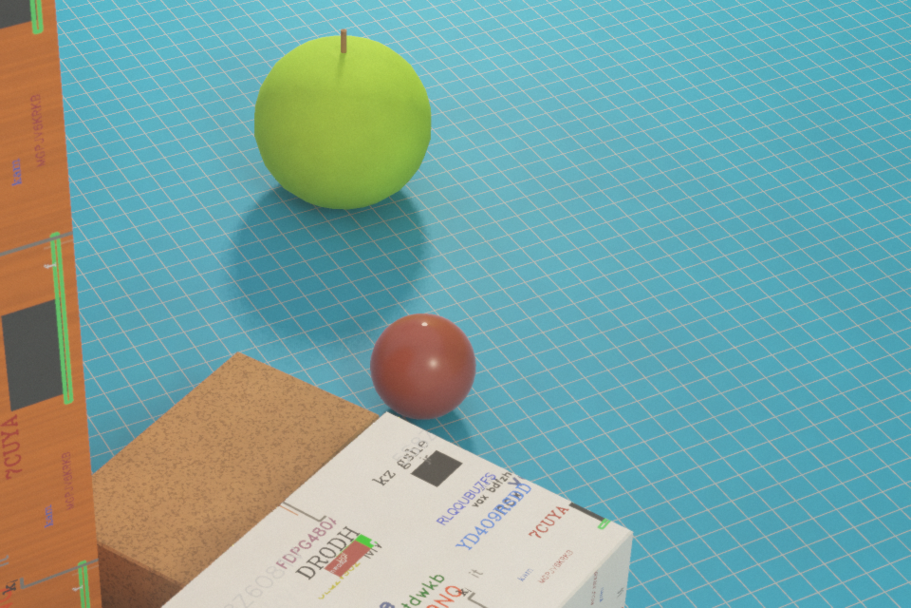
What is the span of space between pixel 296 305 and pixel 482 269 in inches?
3.15

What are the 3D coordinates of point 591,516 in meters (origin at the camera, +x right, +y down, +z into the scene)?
(0.044, 0.068, 0.739)

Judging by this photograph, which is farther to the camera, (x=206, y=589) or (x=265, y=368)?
(x=265, y=368)

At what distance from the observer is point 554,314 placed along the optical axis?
0.921 meters

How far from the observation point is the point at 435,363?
0.841 metres

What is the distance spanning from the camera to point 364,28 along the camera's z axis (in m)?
1.094

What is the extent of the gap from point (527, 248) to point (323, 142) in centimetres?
9.8

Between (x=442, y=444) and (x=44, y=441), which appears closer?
(x=44, y=441)

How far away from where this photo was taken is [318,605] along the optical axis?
70.2 centimetres

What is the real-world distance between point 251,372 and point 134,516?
0.085m

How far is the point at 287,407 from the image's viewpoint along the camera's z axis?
2.679 ft

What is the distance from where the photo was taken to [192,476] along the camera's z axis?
0.785 m

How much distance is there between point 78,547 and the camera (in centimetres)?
70.1

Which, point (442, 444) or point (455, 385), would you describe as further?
point (455, 385)

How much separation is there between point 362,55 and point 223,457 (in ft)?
0.719

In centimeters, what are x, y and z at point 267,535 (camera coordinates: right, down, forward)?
(-6.0, 7.3, 72.6)

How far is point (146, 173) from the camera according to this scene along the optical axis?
98.9cm

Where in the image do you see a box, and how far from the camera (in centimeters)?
(211, 476), 78.6 centimeters
